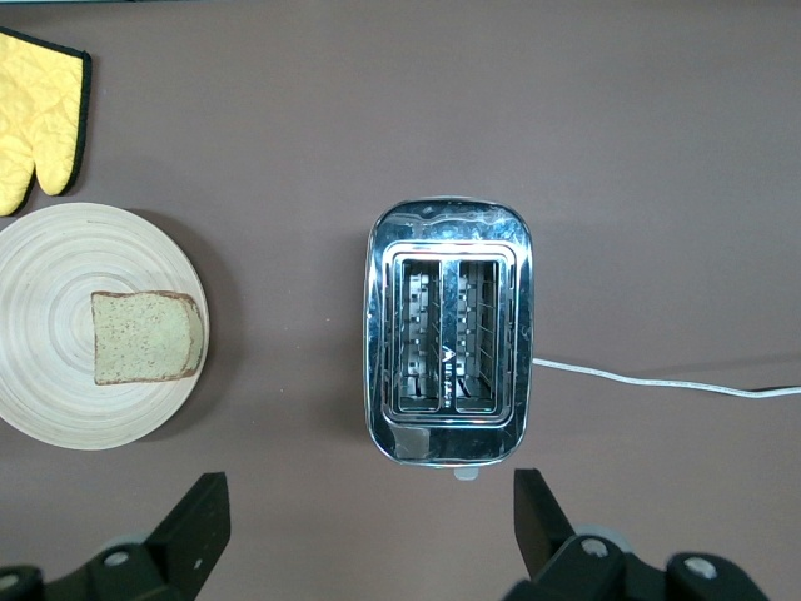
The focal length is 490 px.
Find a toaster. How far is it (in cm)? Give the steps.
Location: (451, 328)
Edges: (445, 466), (450, 198)
Apparent size = √((450 − 445)² + (466 − 198)²) = 268 px
Real size ≈ 24.5 cm
Distance = focal length × real size / apparent size = 490 × 24.5 / 268 = 44.8 cm
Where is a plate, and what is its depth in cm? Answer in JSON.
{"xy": [50, 268], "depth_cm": 59.9}
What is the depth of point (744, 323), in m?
0.61
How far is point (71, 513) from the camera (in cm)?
63.4
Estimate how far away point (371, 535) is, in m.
0.63
